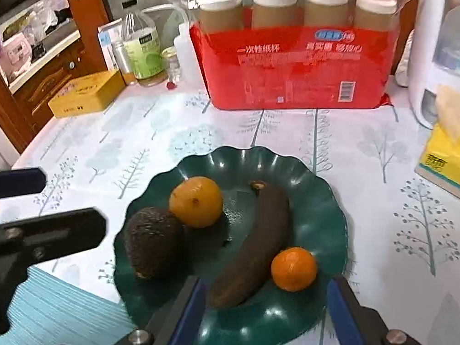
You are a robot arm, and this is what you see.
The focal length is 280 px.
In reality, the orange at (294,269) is 4.0 cm wide.
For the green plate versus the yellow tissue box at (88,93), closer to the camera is the green plate.
